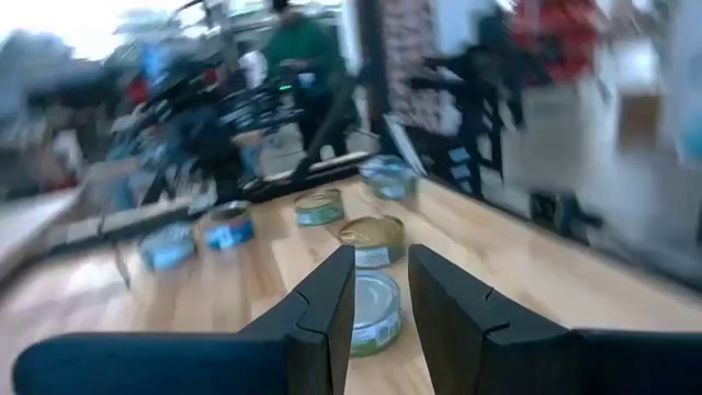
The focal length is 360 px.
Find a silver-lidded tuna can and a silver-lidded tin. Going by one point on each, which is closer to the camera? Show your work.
Silver-lidded tuna can: pixel (378, 314), depth ≈ 31.1 cm
Silver-lidded tin: pixel (167, 247), depth ≈ 53.4 cm
Compare the depths: 31.1 < 53.4
Closer: silver-lidded tuna can
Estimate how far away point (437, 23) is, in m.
1.983
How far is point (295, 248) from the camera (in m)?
0.512
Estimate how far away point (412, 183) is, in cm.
63.1
